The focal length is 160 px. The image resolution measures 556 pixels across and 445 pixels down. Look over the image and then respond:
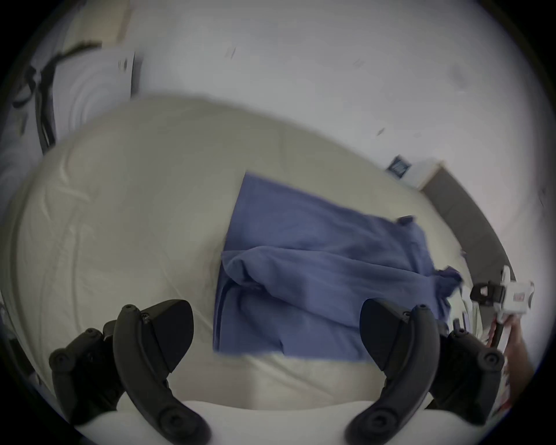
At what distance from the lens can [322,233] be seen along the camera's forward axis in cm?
27.3

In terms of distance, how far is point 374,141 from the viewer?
0.859 metres

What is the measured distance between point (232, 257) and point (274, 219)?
9.9 cm

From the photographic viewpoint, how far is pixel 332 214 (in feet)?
1.039

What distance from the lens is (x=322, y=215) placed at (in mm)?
303

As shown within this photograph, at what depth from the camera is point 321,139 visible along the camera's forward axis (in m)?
0.737

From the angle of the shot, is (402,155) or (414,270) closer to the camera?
(414,270)

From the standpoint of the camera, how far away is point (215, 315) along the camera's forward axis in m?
0.153

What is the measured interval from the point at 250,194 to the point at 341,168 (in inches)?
16.04

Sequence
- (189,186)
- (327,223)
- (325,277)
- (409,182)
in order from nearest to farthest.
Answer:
(325,277)
(189,186)
(327,223)
(409,182)

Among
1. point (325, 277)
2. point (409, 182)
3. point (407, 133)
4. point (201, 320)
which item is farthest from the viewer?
point (409, 182)

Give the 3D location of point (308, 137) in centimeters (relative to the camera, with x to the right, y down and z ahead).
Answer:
(13.7, -38.9, 67.6)

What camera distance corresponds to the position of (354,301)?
0.645 feet

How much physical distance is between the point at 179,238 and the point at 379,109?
1129mm

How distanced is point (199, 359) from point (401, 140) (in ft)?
4.403

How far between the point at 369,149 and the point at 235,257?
3.614 ft

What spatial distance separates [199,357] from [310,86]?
105.5 cm

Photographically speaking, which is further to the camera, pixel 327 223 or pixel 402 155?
pixel 402 155

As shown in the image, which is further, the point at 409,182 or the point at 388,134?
the point at 409,182

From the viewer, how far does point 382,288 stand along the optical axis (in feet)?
0.736

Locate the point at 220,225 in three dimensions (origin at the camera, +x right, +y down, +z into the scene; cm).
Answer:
(-8.4, 0.3, 22.8)

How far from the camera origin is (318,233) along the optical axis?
0.888 feet

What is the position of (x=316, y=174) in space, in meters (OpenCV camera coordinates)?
(0.103, -0.133, 0.429)
